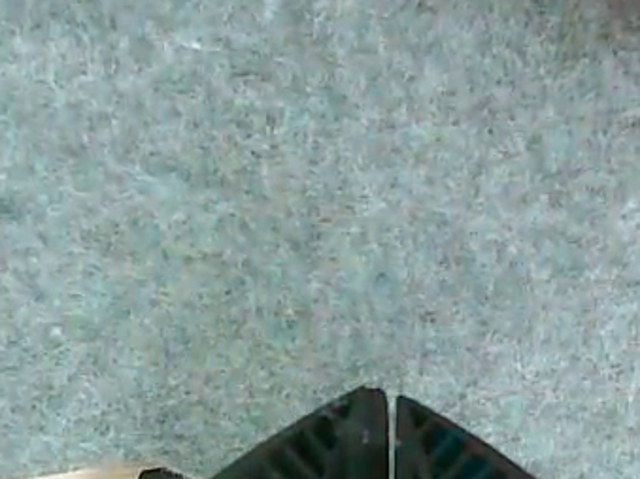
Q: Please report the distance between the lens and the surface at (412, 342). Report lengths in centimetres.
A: 24.0 centimetres
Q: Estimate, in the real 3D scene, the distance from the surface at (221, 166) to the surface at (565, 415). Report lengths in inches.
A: 4.8 inches
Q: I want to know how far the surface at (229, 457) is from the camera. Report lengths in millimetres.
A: 250 millimetres
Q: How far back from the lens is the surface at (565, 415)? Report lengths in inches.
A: 9.6 inches
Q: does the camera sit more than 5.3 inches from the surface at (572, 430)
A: yes
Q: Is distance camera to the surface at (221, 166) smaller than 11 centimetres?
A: no
